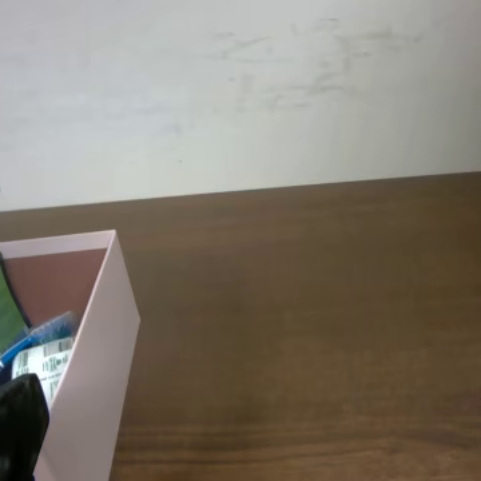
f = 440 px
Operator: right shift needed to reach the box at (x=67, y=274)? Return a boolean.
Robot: false
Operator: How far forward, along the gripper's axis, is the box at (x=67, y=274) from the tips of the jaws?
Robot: 23.6 centimetres
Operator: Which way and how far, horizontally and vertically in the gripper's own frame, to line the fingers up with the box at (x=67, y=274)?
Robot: 15.3 centimetres to the left, 10.1 centimetres down
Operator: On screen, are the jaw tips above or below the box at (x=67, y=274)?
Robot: below
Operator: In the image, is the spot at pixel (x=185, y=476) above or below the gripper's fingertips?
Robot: below
